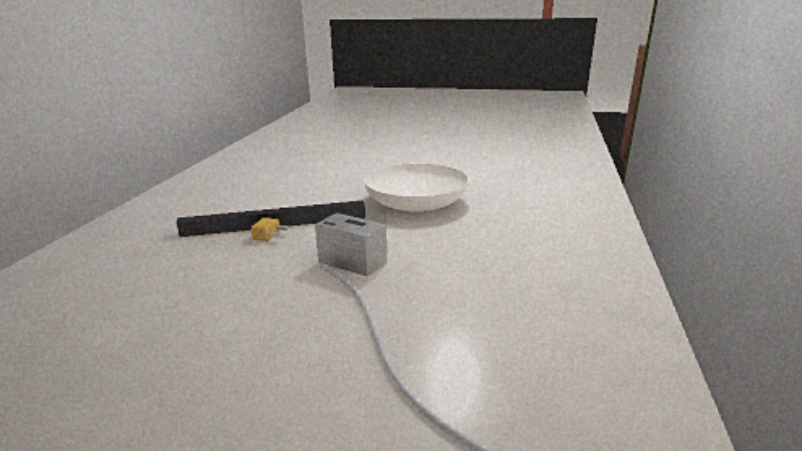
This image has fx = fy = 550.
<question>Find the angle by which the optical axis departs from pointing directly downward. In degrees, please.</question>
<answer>Roughly 67°</answer>
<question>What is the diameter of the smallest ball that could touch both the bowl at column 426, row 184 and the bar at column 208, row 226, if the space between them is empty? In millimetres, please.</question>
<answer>Roughly 14 millimeters</answer>
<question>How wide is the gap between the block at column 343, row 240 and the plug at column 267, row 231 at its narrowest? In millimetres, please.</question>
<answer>Roughly 78 millimeters</answer>
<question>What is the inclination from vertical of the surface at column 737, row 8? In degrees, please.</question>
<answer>Roughly 0°</answer>
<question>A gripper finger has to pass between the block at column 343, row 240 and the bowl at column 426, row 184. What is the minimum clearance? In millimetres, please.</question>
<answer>Roughly 110 millimeters</answer>
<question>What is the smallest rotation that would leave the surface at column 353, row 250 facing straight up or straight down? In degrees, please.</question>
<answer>Roughly 90°</answer>
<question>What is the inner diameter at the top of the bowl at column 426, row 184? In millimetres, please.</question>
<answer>Roughly 150 millimeters</answer>
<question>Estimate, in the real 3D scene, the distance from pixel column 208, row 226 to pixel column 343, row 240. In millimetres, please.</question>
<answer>Roughly 221 millimeters</answer>
